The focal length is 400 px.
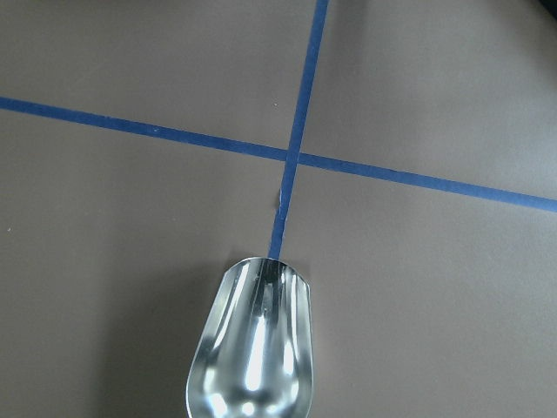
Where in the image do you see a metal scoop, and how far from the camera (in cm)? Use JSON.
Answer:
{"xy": [252, 348], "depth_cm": 32.1}

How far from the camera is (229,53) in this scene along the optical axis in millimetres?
341

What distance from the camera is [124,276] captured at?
34.2 cm

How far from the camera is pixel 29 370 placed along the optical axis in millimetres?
341

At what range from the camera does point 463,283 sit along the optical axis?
34.9 centimetres

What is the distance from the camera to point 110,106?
1.113 ft

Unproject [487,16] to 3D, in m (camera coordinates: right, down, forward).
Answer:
(0.180, -0.165, 0.346)

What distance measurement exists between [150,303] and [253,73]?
215mm

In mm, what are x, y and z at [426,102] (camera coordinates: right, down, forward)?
(126, -90, 346)

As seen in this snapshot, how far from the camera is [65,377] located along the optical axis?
34.2 centimetres

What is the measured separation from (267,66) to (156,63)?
0.094m

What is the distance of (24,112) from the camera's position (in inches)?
13.29

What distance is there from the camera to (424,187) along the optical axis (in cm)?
34.7

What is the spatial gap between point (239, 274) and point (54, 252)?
0.159 m

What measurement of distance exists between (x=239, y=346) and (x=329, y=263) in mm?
100
